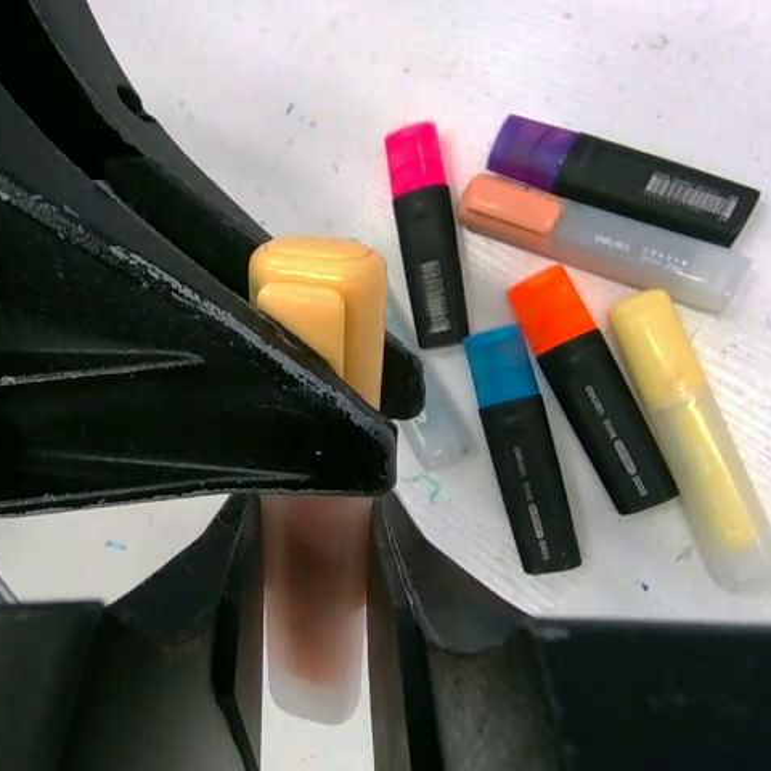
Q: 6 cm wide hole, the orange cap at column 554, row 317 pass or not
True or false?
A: true
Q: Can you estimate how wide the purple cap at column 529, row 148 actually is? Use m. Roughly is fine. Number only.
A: 0.03
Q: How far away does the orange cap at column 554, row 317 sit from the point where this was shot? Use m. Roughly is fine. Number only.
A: 0.26
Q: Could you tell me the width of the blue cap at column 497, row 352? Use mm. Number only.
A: 25
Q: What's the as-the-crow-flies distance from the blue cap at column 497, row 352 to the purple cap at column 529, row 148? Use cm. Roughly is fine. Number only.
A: 9
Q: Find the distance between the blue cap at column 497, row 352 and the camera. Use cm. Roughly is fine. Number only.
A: 27
